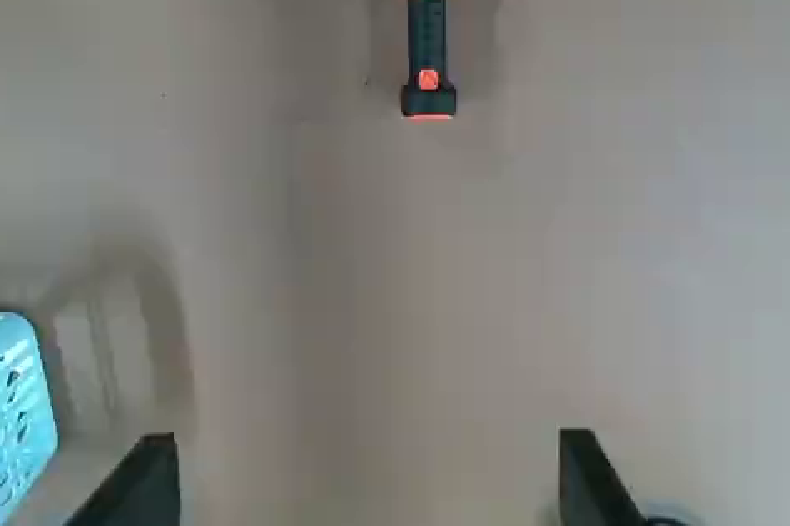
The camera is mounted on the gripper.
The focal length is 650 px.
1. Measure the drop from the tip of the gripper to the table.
47 cm.
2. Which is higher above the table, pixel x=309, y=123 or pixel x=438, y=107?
Pixel x=438, y=107.
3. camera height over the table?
61 cm.
